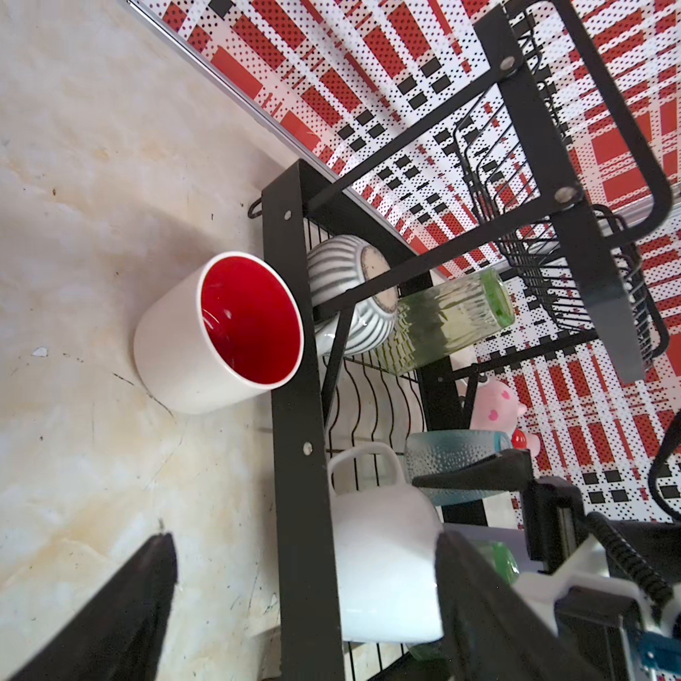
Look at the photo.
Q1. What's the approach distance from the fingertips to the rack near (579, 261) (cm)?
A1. approx. 12.3 centimetres

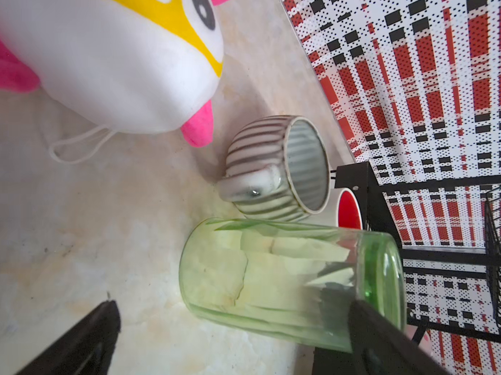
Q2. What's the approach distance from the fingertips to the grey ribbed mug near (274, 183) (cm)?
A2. approx. 10.0 centimetres

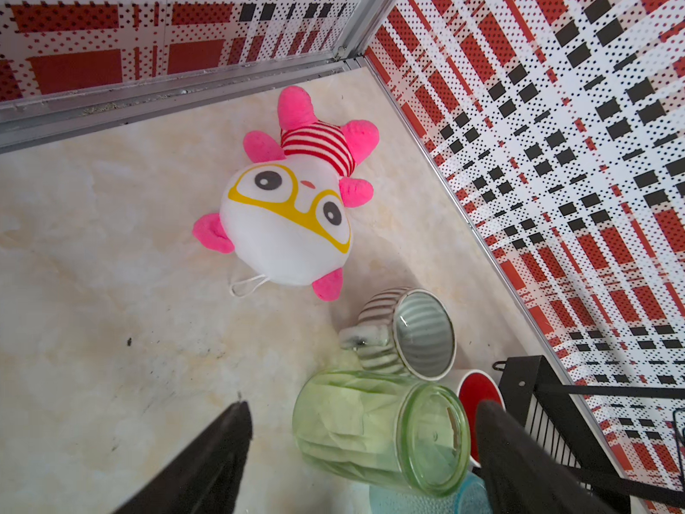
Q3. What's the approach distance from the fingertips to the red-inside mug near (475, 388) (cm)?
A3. approx. 16.2 centimetres

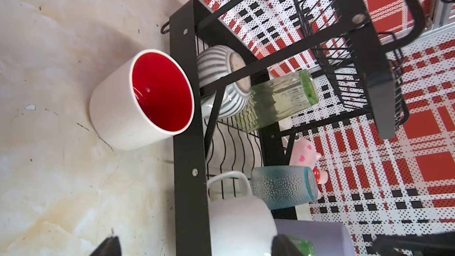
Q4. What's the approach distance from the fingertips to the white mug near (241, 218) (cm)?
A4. approx. 11.5 centimetres

